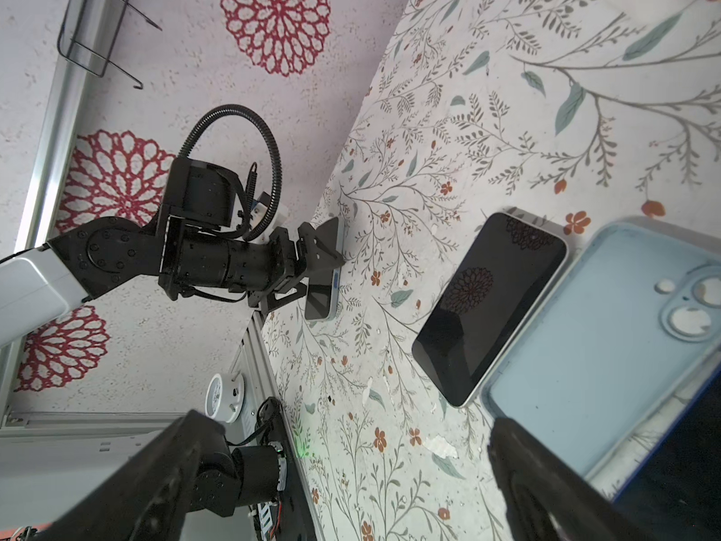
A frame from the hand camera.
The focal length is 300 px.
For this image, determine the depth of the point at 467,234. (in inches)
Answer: Roughly 12 inches from the viewpoint.
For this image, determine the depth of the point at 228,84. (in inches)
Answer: Roughly 19 inches from the viewpoint.
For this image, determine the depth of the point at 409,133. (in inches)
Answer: Roughly 16 inches from the viewpoint.
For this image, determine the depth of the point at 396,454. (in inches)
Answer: Roughly 12 inches from the viewpoint.
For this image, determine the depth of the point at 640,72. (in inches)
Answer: Roughly 8 inches from the viewpoint.
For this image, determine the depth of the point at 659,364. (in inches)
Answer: Roughly 7 inches from the viewpoint.
